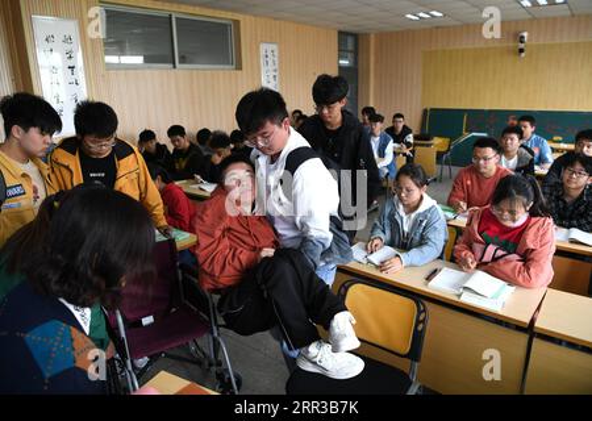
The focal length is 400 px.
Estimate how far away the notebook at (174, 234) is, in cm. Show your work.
Opposite edges: (155, 234), (189, 234)
Actual size: about 22.6 cm
Size in pixels = 189 - 155 = 34 px
Depth = focal length * actual size / size in pixels = 400 * 22.6 / 34 = 265.9 cm
